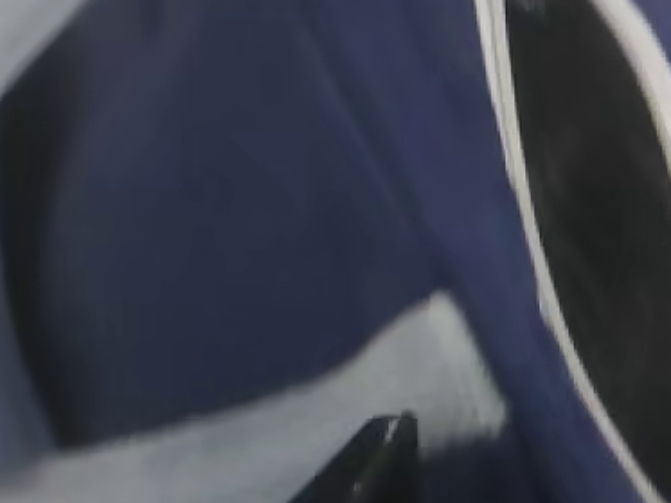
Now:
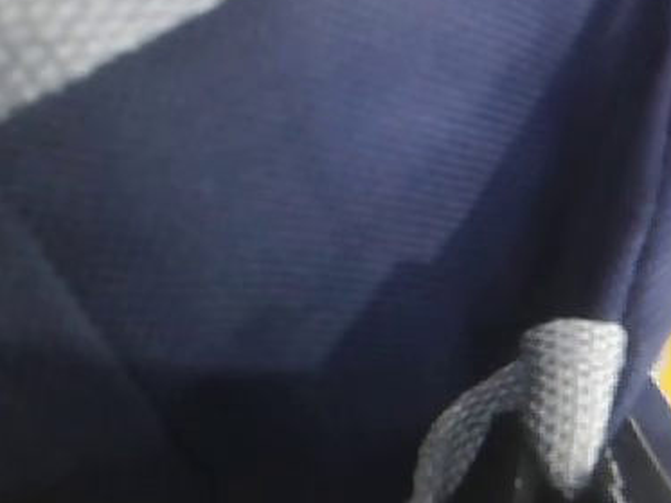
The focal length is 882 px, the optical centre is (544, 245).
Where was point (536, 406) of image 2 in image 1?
moved
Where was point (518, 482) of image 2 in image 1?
on the gripper
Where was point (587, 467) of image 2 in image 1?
moved
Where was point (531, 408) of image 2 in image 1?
moved
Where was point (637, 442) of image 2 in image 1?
on the gripper
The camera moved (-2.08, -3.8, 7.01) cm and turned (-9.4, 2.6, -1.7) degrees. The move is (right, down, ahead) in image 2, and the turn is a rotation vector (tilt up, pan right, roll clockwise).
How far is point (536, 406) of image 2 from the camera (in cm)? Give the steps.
In image 1: it moved, so can't triangulate
Estimated depth ≈ 10.2 cm
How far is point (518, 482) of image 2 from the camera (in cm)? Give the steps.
In image 1: it moves with the camera, so can't triangulate
Estimated depth ≈ 9.5 cm
